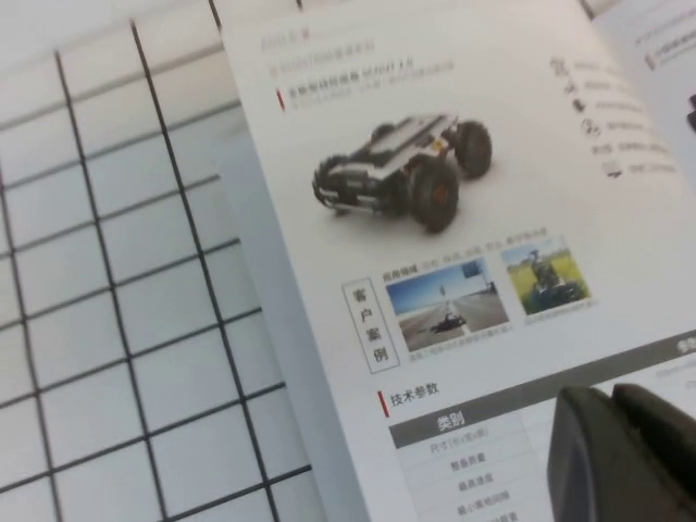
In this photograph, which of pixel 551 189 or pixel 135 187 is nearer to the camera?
pixel 551 189

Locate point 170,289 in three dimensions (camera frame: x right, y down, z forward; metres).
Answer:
(-0.087, 0.010, 0.332)

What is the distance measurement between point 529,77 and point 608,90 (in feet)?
0.117

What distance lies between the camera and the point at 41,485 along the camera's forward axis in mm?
306

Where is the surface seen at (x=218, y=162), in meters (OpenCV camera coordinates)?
(-0.067, -0.058, 0.353)

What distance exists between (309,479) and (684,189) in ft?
0.659

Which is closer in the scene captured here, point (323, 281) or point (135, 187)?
point (323, 281)

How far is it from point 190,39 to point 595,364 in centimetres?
28.6

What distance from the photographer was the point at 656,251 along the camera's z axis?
248 millimetres

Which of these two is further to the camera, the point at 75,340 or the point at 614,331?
the point at 75,340

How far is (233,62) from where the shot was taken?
0.286 metres

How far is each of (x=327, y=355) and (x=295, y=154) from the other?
0.084 metres

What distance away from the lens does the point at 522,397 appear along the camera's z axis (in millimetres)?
229

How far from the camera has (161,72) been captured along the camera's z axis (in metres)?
0.378

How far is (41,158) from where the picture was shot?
36.8 centimetres

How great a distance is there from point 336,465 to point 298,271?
3.77 inches

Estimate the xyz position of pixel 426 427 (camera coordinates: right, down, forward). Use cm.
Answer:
(2.9, 5.5, 22.9)

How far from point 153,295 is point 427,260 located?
15.4 cm

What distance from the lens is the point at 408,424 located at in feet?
0.755

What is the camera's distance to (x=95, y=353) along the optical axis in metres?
0.325

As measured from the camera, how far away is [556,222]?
250 millimetres
